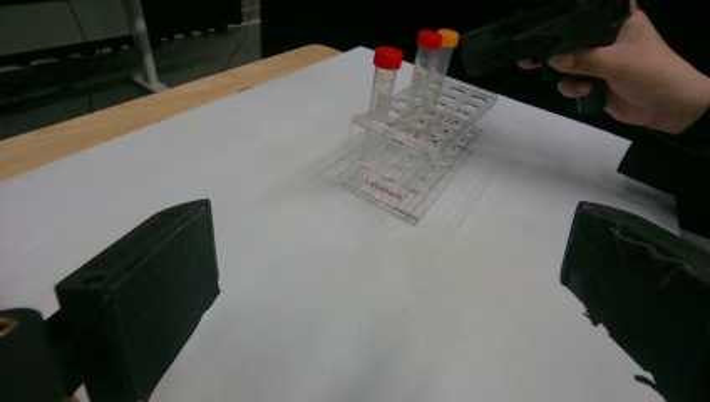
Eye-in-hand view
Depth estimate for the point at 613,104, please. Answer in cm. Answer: Approximately 34.6 centimetres.
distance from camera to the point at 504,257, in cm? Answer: Approximately 29.9 centimetres.
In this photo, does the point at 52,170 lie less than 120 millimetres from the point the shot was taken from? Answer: No.
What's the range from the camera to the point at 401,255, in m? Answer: Approximately 0.286 metres.
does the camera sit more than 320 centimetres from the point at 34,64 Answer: No.
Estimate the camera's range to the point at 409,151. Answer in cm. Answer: Approximately 28.6 centimetres.
